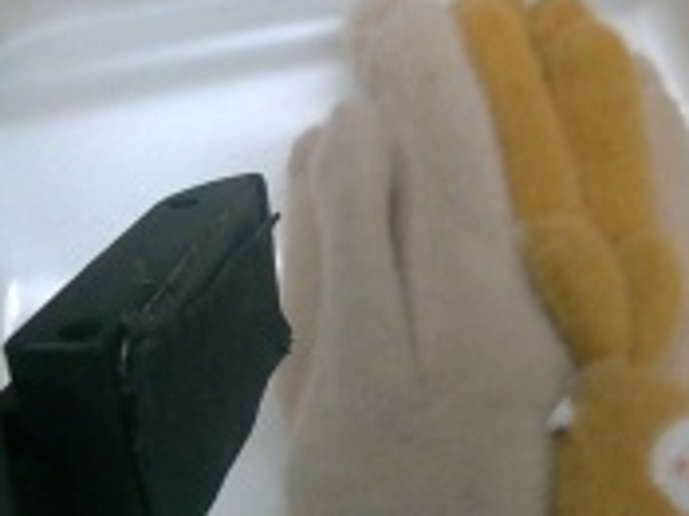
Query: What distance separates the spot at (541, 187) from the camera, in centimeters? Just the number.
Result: 16.4
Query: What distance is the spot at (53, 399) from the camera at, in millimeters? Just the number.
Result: 73
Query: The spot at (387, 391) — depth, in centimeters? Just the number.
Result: 15.4
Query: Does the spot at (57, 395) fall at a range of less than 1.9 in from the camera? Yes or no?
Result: no
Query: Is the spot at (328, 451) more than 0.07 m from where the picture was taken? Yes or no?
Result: yes
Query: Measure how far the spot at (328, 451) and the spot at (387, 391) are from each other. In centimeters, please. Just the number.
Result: 1.4
